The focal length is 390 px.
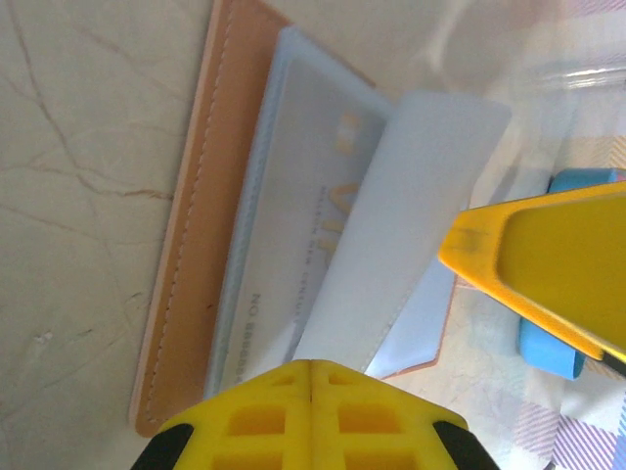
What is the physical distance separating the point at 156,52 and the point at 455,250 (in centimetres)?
10.0

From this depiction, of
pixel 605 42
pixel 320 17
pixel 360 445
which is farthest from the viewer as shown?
pixel 605 42

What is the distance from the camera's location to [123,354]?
0.083m

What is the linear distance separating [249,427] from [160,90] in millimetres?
70

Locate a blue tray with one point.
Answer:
(553, 343)

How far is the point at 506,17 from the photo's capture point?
0.718 feet

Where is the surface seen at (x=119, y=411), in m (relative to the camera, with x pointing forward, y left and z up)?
(0.084, 0.041, -0.039)

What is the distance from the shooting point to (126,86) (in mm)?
76

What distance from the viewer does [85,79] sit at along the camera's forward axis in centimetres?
7.0

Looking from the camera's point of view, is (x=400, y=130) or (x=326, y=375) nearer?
(x=326, y=375)

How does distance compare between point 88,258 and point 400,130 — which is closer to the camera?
point 88,258

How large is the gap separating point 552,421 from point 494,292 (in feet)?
2.027

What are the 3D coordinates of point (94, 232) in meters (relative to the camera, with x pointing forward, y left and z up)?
(0.075, 0.042, 0.001)

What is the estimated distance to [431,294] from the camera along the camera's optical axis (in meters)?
0.171

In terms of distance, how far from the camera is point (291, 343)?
0.364 ft

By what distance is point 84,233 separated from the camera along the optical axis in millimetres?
74

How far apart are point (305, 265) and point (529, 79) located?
25.2cm

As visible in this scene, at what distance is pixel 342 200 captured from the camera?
0.387 feet
